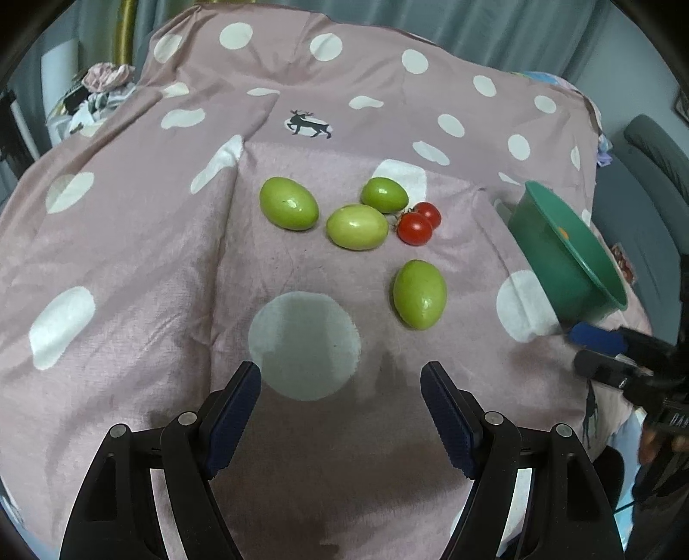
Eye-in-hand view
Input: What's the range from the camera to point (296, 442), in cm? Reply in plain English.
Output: The depth of point (296, 442) is 12.0 cm.
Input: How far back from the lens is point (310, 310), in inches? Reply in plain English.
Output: Looking through the camera, point (310, 310) is about 6.6 in away.
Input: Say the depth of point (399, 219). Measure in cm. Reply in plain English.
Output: The camera sees point (399, 219) at a depth of 22.1 cm.
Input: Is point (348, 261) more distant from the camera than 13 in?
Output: no
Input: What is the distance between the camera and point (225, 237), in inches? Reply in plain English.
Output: Point (225, 237) has a depth from the camera of 6.6 in.
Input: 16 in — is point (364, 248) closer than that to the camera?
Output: yes
